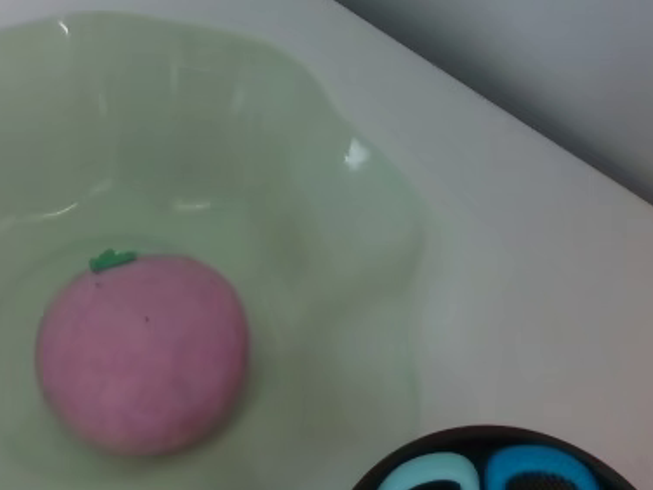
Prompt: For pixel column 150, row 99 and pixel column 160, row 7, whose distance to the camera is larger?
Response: pixel column 160, row 7

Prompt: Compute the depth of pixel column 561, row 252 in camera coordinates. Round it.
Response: 39 cm

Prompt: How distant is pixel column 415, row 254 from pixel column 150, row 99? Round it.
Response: 11 cm

